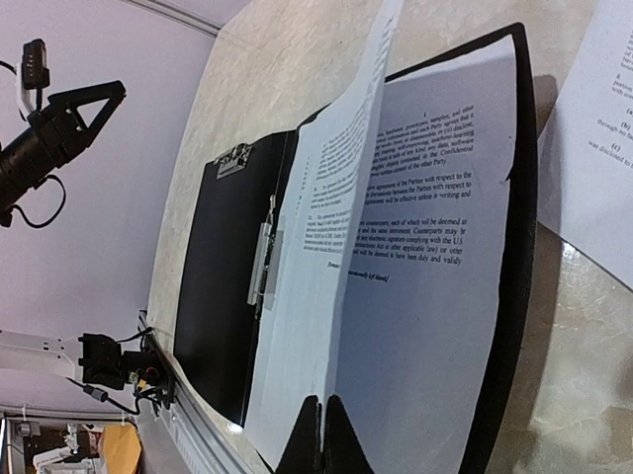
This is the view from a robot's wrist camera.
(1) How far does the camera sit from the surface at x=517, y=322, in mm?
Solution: I'd estimate 109 mm.
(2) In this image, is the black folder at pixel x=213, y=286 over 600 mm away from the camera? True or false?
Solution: False
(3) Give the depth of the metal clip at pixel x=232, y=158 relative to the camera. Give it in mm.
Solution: It's about 413 mm away.
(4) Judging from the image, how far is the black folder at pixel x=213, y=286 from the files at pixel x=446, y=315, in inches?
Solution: 12.7 in
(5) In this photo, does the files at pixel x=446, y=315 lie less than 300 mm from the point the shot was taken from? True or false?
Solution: True
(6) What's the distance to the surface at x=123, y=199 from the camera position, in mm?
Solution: It's 657 mm away.
